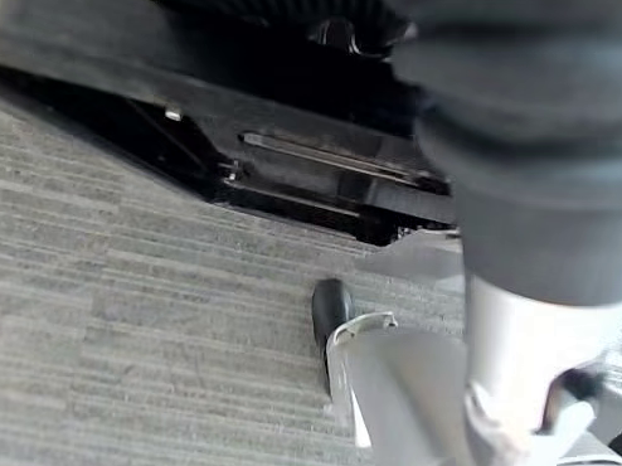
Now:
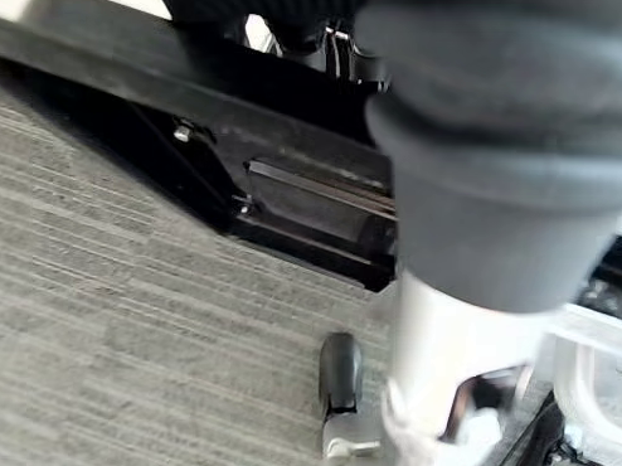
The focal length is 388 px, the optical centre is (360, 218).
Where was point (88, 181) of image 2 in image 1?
[43, 153]
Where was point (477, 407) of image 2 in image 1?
moved
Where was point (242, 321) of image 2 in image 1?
[231, 279]
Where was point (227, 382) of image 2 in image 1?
[225, 336]
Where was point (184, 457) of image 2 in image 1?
[194, 408]
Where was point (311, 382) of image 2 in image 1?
[306, 327]
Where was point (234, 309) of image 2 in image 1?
[221, 267]
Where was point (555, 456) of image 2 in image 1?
hidden
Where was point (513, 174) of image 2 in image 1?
moved
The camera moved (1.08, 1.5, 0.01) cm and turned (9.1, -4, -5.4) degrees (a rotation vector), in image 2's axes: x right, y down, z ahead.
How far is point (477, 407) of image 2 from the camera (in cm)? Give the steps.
Same point in image 1: it moved, so can't triangulate
Depth ≈ 10.4 cm
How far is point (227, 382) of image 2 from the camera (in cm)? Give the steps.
Same point in image 1: (225, 336)
Lens distortion: small
Corrected for the turn = (225, 336) rotated by (-9.1, 4, 5.4) degrees = (234, 391)
Shift in y = 391 - 382 = 9 px, too small to triangulate
Depth ≈ 61.8 cm
